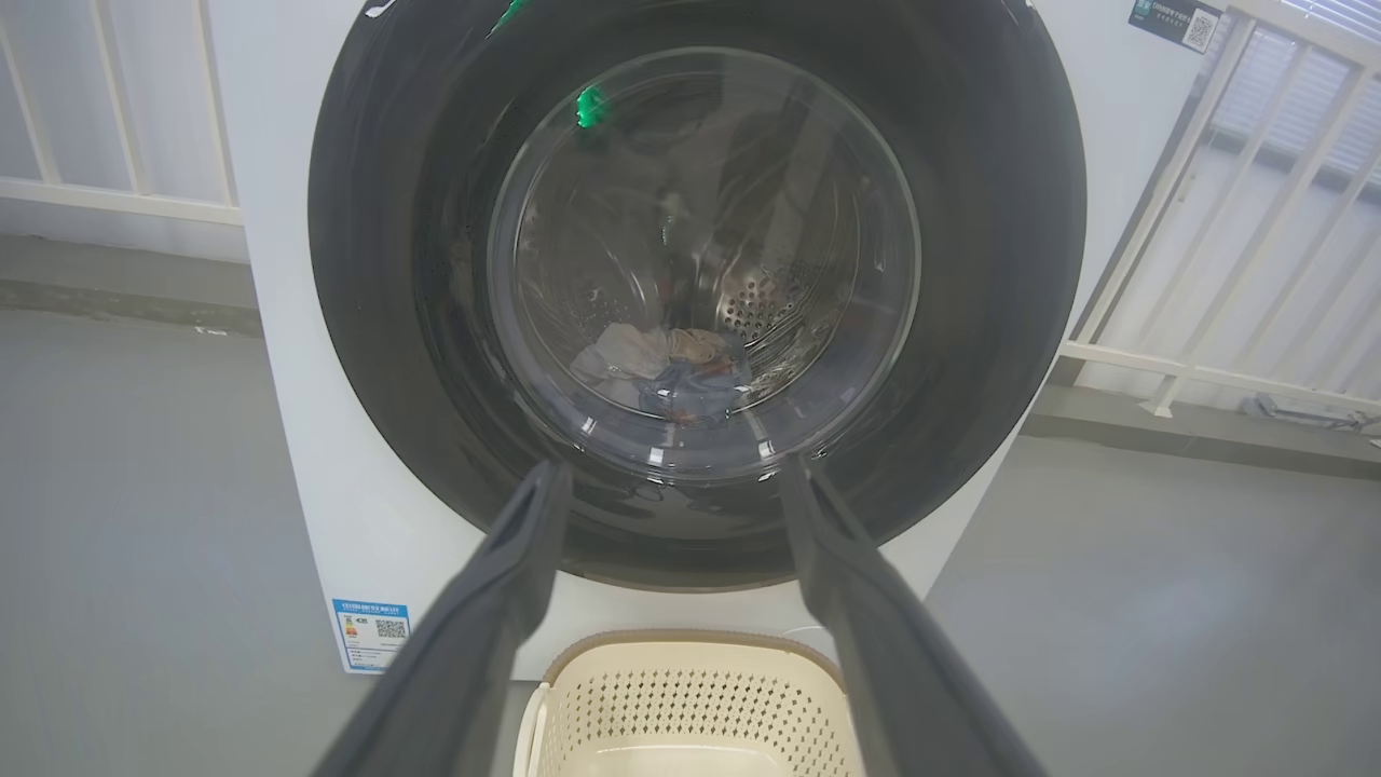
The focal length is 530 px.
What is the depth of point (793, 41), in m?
0.279
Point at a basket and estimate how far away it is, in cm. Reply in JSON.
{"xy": [659, 703], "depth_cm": 51.2}
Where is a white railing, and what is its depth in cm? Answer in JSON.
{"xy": [1215, 311], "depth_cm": 133.4}
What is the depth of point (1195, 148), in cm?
115.5
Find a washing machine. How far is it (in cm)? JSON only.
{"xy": [496, 181], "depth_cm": 32.5}
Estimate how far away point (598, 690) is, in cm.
48.9
